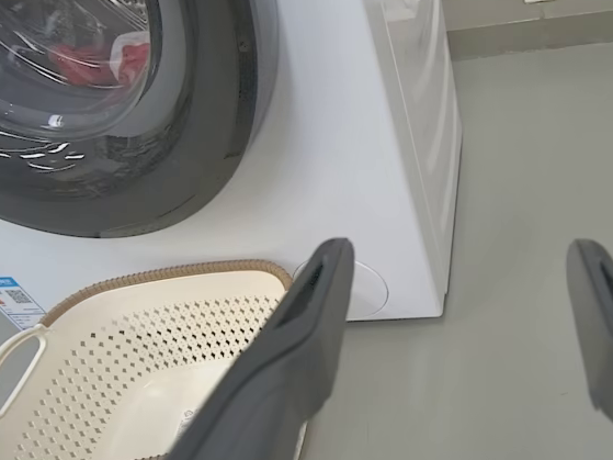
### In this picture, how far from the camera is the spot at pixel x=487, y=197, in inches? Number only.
31.3

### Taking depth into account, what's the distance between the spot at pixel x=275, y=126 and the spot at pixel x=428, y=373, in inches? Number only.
12.6

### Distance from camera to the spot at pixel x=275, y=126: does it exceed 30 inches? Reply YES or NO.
NO

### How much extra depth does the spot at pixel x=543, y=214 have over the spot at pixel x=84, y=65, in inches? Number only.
4.3

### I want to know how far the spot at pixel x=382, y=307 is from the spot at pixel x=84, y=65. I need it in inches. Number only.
16.1

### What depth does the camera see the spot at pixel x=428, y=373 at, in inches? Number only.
23.7

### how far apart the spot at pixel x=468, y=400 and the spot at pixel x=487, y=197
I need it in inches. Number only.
13.6

